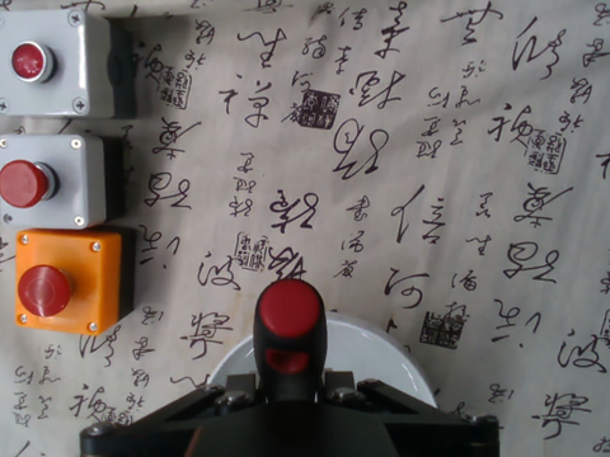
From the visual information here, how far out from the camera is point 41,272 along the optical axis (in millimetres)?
433

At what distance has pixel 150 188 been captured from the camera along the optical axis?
494mm

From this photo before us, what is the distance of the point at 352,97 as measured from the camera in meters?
0.461

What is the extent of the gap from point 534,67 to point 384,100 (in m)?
0.115

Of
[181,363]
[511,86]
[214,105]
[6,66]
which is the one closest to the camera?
[6,66]

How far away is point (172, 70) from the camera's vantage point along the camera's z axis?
47.7cm

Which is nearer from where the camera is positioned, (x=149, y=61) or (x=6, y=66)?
(x=6, y=66)

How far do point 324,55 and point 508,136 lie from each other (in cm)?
15.9

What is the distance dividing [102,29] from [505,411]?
17.42 inches

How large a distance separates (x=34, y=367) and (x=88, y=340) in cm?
6.0

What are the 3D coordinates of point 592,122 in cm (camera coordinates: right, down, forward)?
(22.2, -8.2, 44.6)

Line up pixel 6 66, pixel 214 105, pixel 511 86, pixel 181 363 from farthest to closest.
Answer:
pixel 181 363 > pixel 214 105 > pixel 511 86 > pixel 6 66

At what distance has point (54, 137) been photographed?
43.2 centimetres

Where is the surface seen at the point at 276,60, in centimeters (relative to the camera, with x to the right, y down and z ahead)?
(-2.3, -13.6, 46.4)

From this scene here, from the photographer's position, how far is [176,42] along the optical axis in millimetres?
474

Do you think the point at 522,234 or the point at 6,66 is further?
the point at 522,234

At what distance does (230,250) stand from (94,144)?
5.49 inches

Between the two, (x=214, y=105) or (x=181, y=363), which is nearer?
(x=214, y=105)

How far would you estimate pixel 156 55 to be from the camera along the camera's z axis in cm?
47.7

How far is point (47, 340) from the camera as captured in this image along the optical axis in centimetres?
52.8

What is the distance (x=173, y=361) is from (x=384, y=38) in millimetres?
329

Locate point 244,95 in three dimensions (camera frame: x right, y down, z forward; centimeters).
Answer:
(-5.0, -10.9, 47.1)

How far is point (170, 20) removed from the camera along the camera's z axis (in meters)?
0.472
